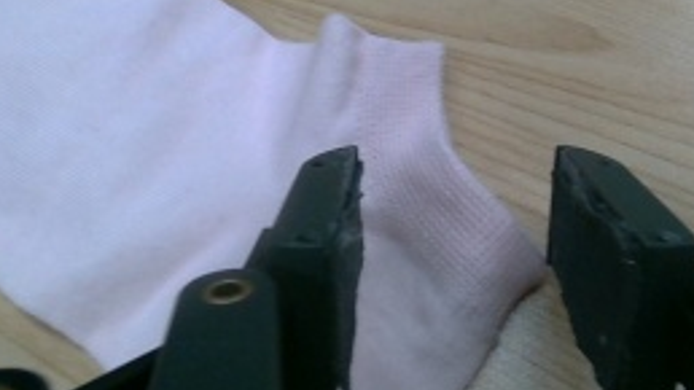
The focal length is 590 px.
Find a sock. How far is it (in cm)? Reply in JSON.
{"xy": [111, 135], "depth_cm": 13.6}
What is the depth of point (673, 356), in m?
0.073
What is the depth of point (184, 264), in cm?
11.1
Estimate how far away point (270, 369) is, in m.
0.056
